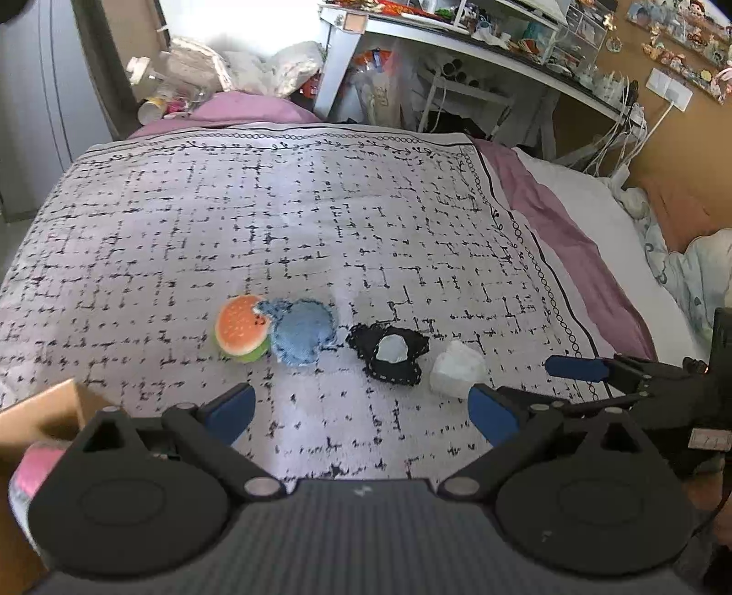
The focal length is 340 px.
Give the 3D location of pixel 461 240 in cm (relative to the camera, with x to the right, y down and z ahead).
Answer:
(12.9, -8.2, 42.2)

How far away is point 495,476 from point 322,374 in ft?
0.758

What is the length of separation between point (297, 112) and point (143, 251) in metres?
0.456

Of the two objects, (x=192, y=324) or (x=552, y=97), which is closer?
(x=192, y=324)

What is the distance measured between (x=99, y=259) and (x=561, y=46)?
1383 mm

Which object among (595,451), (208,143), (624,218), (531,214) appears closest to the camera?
(595,451)

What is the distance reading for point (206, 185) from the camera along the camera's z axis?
41.5cm

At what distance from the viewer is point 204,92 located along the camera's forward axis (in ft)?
1.979

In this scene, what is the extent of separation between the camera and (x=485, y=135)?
1.049 m

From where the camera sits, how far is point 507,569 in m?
0.037

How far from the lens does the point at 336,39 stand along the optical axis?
49.7 centimetres

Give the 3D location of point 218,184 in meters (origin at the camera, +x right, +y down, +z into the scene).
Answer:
(-0.198, -0.166, 0.421)

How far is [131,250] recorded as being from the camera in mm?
331

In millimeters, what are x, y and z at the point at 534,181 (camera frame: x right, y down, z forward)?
(332, -238, 567)

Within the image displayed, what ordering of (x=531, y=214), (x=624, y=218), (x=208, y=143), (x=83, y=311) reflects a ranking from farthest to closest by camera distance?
(x=624, y=218), (x=531, y=214), (x=208, y=143), (x=83, y=311)

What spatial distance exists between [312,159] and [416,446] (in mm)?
420

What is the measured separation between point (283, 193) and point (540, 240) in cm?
39.0

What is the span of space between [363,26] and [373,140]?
0.754ft

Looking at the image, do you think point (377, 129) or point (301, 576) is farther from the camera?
point (377, 129)

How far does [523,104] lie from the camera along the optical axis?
1050mm

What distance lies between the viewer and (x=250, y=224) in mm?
386

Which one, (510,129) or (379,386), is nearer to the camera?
(379,386)

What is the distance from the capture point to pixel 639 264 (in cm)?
55.4
